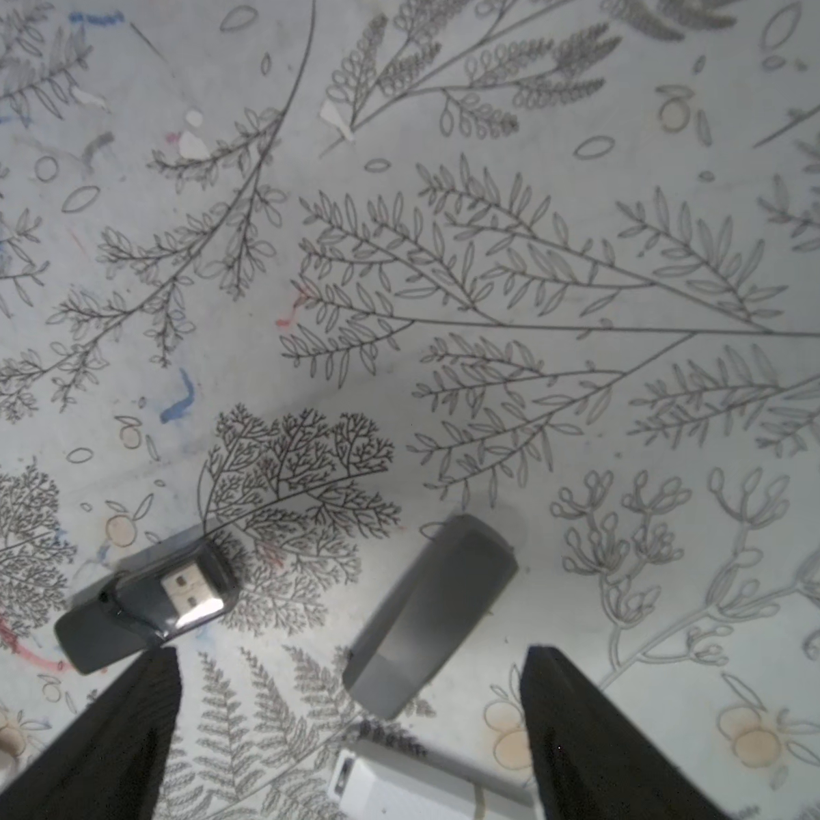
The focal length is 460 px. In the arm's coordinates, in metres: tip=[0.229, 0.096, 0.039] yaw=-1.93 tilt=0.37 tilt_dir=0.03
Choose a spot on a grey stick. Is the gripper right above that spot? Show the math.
Grey stick: at (432, 613)
Going straight down, the gripper lands at: (368, 599)
Gap right in the picture ≈ 0.017 m
Gap up in the picture ≈ 0.001 m
Picture right, in the arm's axes = (cos(yaw), sin(yaw)) = (cos(-1.93), sin(-1.93)) = (-0.352, -0.936)
Picture up, in the arm's axes = (-sin(yaw), cos(yaw)) = (0.936, -0.352)
Move = gap right × picture right + gap up × picture up = 0.017 × (-0.352, -0.936) + 0.001 × (0.936, -0.352) = (-0.005, -0.016) m
Goal = tip + move = (0.229, 0.096) + (-0.005, -0.016) = (0.224, 0.080) m
Distance to move = √((-0.005)² + (-0.016)²) = 0.017 m
Lined up (within 0.02 m)? 0.017 < 0.02, so yes
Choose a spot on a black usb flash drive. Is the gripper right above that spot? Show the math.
Black usb flash drive: at (145, 607)
Going straight down, the gripper lands at: (368, 599)
Gap right in the picture ≈ -0.059 m
Gap up in the picture ≈ -0.003 m
Picture right, in the arm's axes = (cos(yaw), sin(yaw)) = (cos(-1.93), sin(-1.93)) = (-0.352, -0.936)
Picture up, in the arm's axes = (-sin(yaw), cos(yaw)) = (0.936, -0.352)
Move = gap right × picture right + gap up × picture up = -0.059 × (-0.352, -0.936) + (-0.003) × (0.936, -0.352) = (0.018, 0.056) m
Goal = tip + move = (0.229, 0.096) + (0.018, 0.056) = (0.247, 0.152) m
Distance to move = √(0.018² + 0.056²) = 0.059 m
Lined up (within 0.02 m)? 0.059 ≥ 0.02, so no
